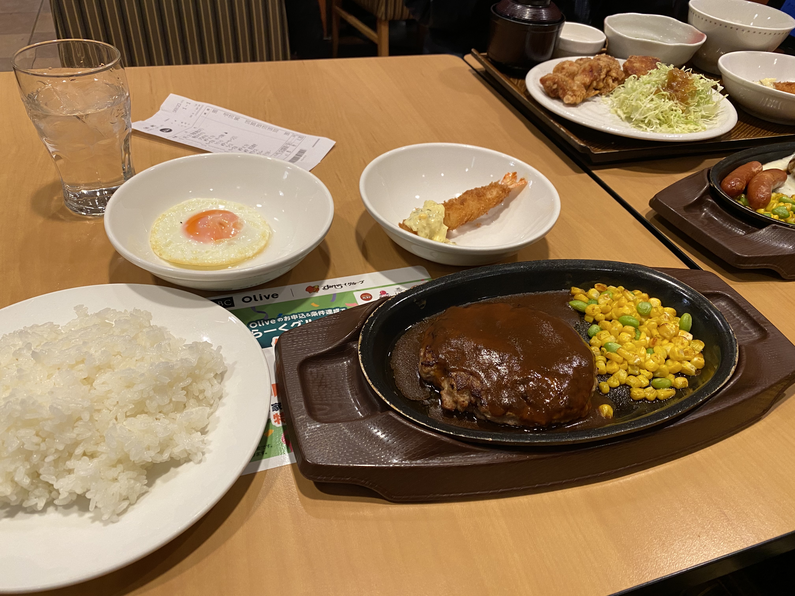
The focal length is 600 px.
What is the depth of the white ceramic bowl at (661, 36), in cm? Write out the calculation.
Edge pixels: (604, 26), (705, 40)
True size ≈ 14.2 cm
Size in the image = √((705 - 604)² + (40 - 26)²) = 102 px
Depth = focal length · true size / size in the image = 600 · 14.2 / 102 = 83.5 cm
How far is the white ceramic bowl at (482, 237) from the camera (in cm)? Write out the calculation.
Edge pixels: (361, 199), (560, 199)
True size ≈ 16.3 cm
Size in the image = 560 - 361 = 199 px
Depth = focal length · true size / size in the image = 600 · 16.3 / 199 = 49.1 cm
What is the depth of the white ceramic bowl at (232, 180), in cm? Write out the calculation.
Edge pixels: (104, 218), (333, 218)
True size ≈ 17.2 cm
Size in the image = 333 - 104 = 229 px
Depth = focal length · true size / size in the image = 600 · 17.2 / 229 = 45.1 cm
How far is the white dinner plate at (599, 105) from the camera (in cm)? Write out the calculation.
Edge pixels: (525, 75), (728, 131)
True size ≈ 24.6 cm
Size in the image = √((728 - 525)² + (131 - 75)²) = 211 px
Depth = focal length · true size / size in the image = 600 · 24.6 / 211 = 70.0 cm
